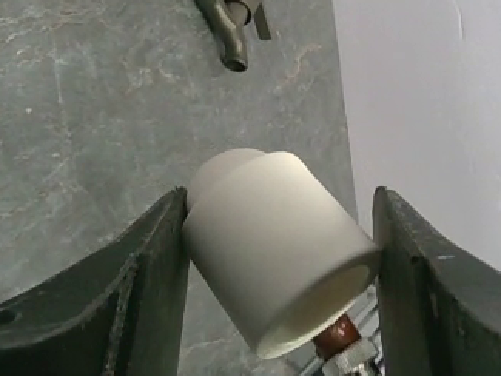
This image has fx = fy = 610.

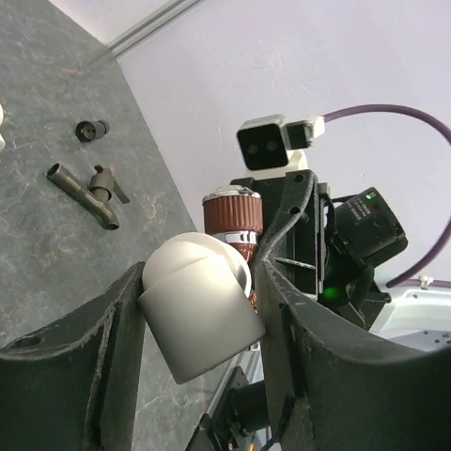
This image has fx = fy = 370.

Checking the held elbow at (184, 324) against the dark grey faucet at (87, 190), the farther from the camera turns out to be the dark grey faucet.
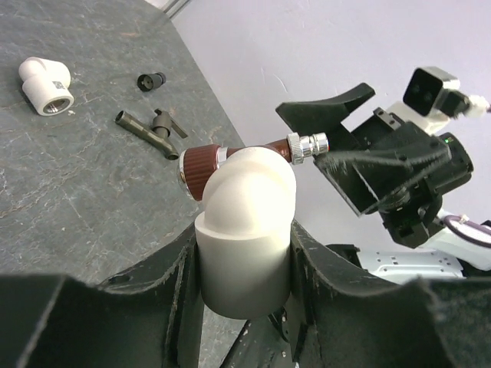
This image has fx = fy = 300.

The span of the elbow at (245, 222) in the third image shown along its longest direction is 6.7 centimeters.
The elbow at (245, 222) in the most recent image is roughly 3.4 centimeters across.
